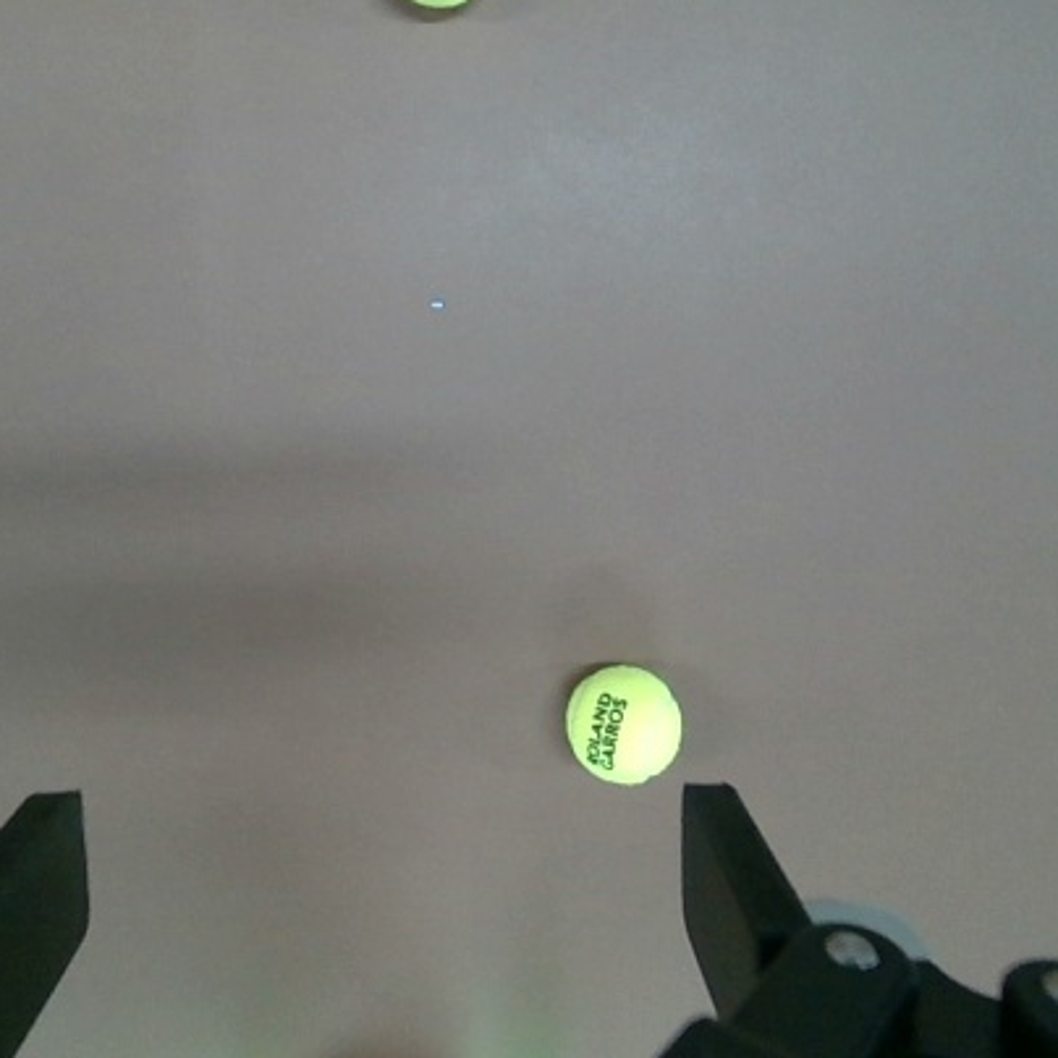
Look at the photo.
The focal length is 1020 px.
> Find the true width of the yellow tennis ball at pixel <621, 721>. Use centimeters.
roughly 6.5cm
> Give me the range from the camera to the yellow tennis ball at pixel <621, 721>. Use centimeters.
roughly 58.3cm
